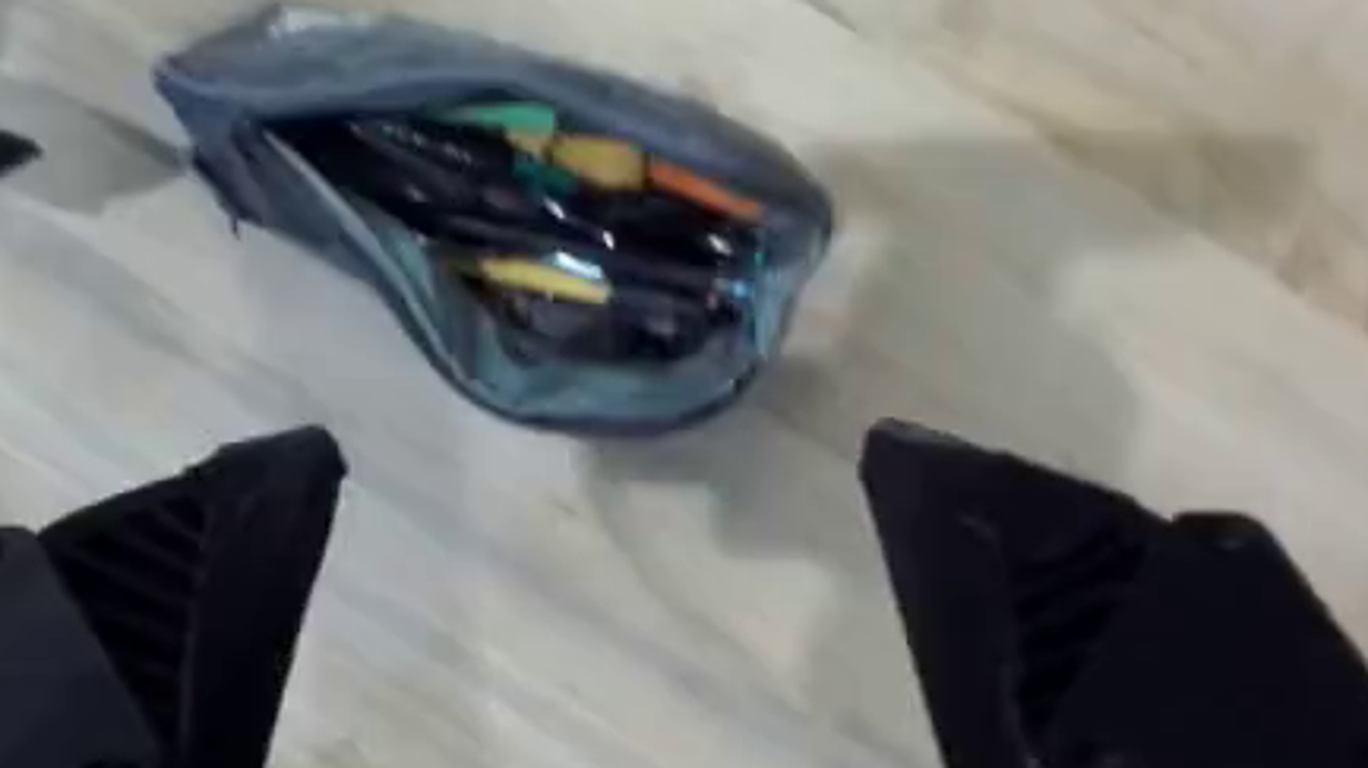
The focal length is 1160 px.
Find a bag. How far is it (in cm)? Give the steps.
Position in the image: (484, 219)
Edge pixels: (177, 119), (788, 323)
Size in the image = sqrt((788 - 177)^2 + (323 - 119)^2) = 644 px
Physical size ≈ 21.3 cm
Depth = focal length * physical size / size in the image = 1160 * 21.3 / 644 = 38.4 cm
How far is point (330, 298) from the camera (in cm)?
45.7
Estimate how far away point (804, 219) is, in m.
0.381
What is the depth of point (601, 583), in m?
0.456
